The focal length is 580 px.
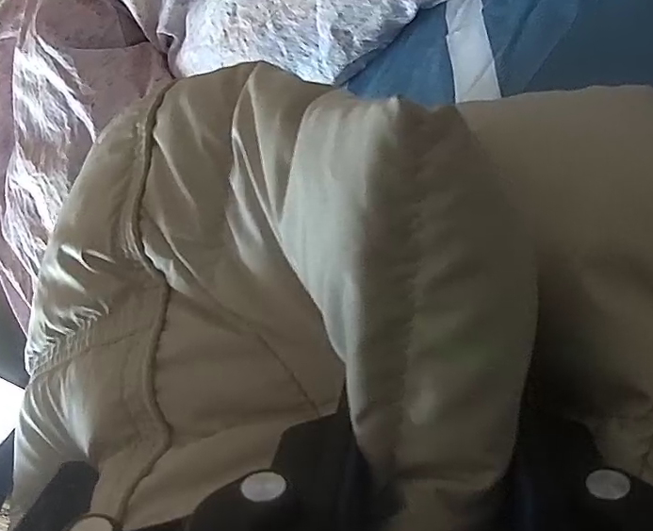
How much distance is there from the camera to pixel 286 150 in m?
0.120

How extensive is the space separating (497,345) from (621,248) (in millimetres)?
32

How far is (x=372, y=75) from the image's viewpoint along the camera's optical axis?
0.387 metres

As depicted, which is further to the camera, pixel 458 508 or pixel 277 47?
pixel 277 47

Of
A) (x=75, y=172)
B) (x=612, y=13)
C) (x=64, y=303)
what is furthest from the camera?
(x=75, y=172)

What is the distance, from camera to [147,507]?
130 mm

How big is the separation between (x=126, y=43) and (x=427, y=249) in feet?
1.687

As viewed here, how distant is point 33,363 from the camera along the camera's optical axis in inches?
6.96

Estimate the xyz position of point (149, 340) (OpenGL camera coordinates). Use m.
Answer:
(-0.047, -0.020, -0.146)

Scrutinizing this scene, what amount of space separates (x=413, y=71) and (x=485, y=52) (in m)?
0.066

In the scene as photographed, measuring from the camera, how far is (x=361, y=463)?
0.281 feet

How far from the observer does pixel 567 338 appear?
0.303 feet

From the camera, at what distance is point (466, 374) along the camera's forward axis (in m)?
0.080

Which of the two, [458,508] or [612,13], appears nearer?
[458,508]

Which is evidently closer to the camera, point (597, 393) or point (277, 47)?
point (597, 393)

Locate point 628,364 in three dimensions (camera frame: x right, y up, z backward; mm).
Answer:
(51, -18, -88)

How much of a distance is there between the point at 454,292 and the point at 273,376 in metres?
0.064

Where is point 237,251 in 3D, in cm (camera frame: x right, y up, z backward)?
(-2.1, 0.3, -13.8)

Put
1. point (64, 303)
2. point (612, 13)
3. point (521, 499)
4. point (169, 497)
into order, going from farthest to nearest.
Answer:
point (612, 13)
point (64, 303)
point (169, 497)
point (521, 499)

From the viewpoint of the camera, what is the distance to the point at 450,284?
0.080 m

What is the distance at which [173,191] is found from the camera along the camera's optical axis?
15.1cm

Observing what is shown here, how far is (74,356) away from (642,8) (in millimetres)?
243

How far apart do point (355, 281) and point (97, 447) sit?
105 mm
